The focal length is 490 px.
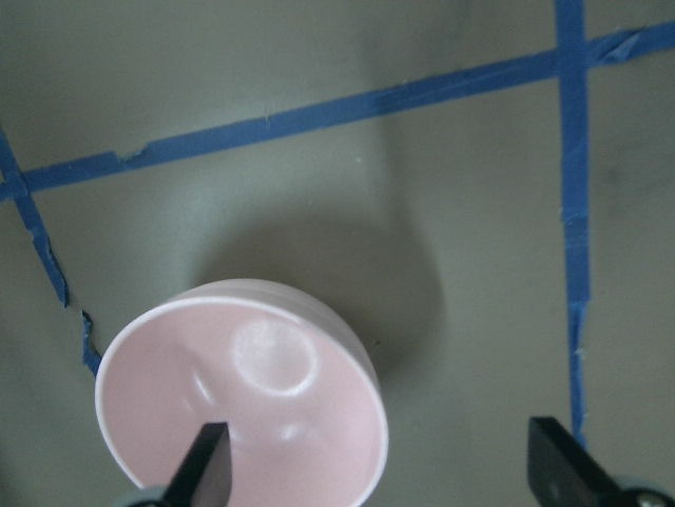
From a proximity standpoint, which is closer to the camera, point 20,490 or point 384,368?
point 384,368

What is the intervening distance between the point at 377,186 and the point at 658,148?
0.360 feet

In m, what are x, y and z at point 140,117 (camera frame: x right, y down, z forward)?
(-0.084, -0.058, 0.208)

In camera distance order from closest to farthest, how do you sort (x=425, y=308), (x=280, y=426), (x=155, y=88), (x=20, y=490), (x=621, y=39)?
(x=621, y=39) → (x=155, y=88) → (x=425, y=308) → (x=280, y=426) → (x=20, y=490)

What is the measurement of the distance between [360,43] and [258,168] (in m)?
0.065

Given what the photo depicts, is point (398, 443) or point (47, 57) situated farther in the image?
point (398, 443)

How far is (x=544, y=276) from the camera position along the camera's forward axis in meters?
0.214

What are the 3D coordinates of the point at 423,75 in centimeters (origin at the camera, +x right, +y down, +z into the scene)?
(3.2, -6.9, 18.8)

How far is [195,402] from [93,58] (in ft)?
0.537

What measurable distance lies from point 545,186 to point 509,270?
0.129 feet

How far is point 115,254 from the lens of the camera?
23.6 cm

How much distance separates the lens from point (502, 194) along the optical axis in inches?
7.97

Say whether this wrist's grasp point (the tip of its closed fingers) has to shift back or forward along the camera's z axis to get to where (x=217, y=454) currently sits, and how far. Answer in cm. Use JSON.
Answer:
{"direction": "back", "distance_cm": 2.9}

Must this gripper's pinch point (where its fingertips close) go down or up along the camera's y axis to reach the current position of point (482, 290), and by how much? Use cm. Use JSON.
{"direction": "up", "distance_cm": 4.2}

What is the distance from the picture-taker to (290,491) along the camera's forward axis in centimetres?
23.2

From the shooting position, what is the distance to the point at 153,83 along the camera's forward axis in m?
0.201

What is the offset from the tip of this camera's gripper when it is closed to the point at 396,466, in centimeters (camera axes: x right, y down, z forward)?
(1.9, 5.7, 10.6)

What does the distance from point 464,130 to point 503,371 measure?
117 mm

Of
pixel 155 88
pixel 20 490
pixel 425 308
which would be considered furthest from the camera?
pixel 20 490

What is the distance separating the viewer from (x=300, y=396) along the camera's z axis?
0.247 metres

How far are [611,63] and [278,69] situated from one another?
0.408 ft

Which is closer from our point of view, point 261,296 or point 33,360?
point 261,296

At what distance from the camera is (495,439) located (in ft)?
0.827

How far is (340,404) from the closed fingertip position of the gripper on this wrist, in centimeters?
7.5

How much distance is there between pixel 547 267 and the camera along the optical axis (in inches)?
8.37

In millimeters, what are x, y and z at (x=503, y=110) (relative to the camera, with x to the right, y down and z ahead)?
(64, -56, 190)

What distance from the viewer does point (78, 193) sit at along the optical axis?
0.739ft
